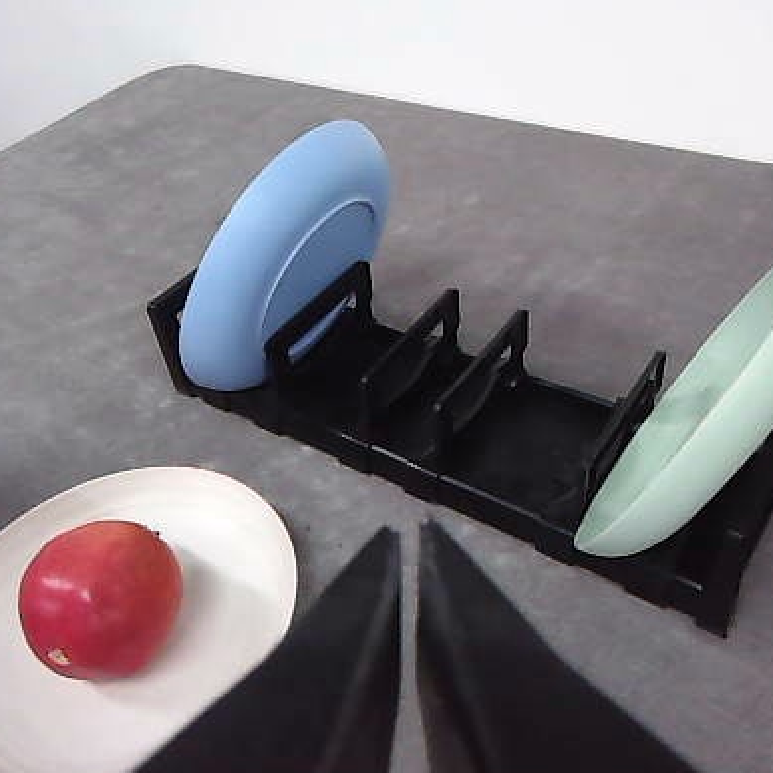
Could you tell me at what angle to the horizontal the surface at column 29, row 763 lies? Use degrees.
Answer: 23 degrees
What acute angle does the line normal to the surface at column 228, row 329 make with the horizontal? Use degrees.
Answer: 11 degrees
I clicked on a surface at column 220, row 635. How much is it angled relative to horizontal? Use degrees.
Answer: 5 degrees
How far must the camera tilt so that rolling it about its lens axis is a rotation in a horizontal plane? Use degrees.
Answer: 48 degrees
